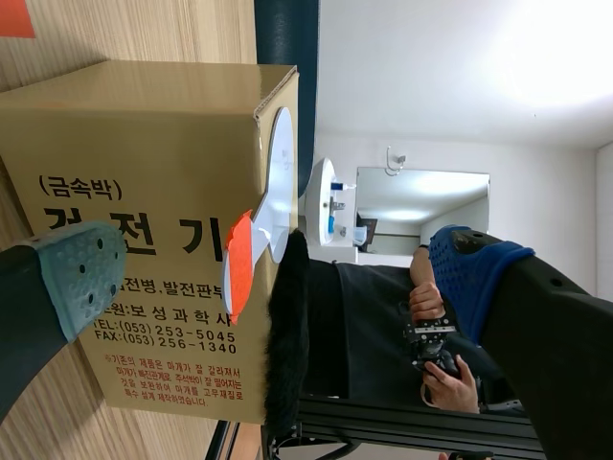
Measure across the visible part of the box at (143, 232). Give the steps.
Physical span ≈ 19.0 cm
Endpoints: (136, 408), (150, 63)
Span in the image = √((150 − 136)² + (408 − 63)²) = 345 px
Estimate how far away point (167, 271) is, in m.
0.16
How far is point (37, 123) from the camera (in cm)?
12.9
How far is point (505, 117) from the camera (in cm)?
219.3
